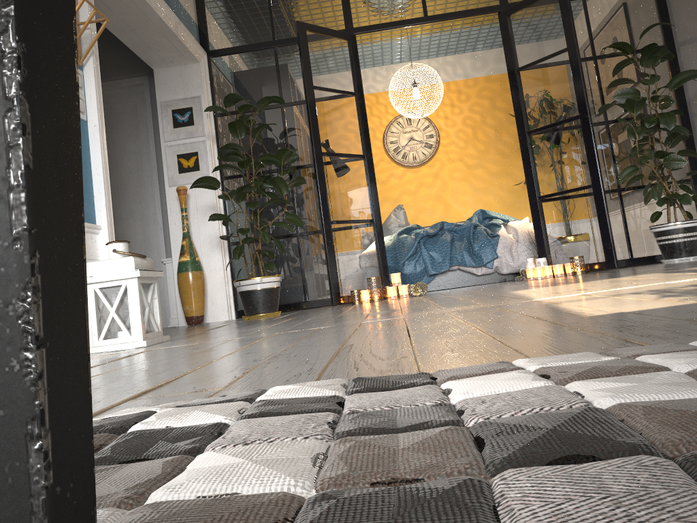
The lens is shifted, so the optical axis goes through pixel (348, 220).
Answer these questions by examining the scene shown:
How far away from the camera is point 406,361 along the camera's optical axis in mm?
1004

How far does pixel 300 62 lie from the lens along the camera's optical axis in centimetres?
485

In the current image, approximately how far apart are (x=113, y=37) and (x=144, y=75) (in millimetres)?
466

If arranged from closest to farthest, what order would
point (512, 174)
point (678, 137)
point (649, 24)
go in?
point (678, 137)
point (649, 24)
point (512, 174)

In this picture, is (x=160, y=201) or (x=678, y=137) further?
(x=160, y=201)

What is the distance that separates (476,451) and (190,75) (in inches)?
206

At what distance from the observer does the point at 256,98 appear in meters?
5.31

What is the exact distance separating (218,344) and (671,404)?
1821mm

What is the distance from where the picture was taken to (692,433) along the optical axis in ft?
1.13

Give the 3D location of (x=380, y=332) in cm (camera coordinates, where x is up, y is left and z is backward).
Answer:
(-31, -9, -165)

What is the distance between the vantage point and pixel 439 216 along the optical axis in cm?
774

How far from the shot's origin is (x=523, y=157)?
16.7ft

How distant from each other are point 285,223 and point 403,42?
3684 millimetres

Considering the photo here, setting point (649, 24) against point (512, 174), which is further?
point (512, 174)

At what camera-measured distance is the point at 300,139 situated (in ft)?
17.2

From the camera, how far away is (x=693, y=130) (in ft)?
16.3

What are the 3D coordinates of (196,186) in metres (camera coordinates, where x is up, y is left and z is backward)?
(0.24, 1.10, -4.35)

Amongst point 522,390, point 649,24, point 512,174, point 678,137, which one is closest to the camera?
point 522,390

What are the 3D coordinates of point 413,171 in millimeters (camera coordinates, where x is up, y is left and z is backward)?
(628, -844, -7821)

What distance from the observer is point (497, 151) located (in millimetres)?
7763

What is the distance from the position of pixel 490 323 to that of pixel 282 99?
3.64 metres

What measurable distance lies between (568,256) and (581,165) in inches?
28.7

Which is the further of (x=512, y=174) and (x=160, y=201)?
(x=512, y=174)
